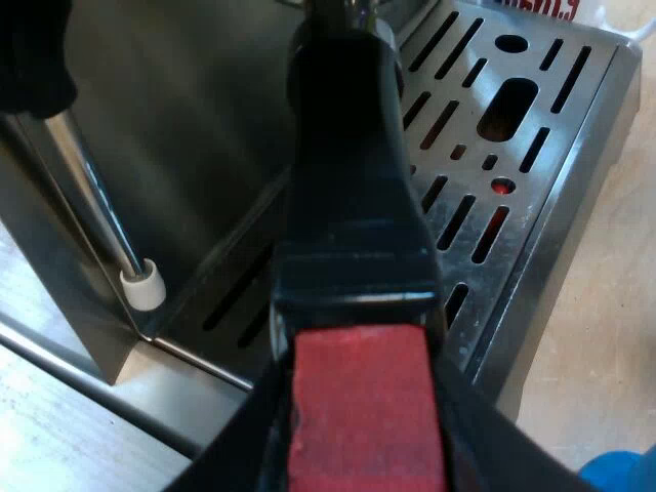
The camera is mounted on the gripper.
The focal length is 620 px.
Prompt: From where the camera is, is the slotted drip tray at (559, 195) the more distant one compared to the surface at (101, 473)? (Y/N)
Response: Y

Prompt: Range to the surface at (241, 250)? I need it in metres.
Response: Its depth is about 0.257 metres.

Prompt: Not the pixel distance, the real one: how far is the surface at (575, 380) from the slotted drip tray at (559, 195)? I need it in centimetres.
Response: Around 8.4 centimetres.

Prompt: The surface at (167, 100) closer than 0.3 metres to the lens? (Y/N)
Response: Y

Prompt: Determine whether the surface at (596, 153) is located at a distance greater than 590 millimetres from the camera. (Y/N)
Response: N

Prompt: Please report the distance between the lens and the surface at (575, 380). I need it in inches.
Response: About 11.1 inches.

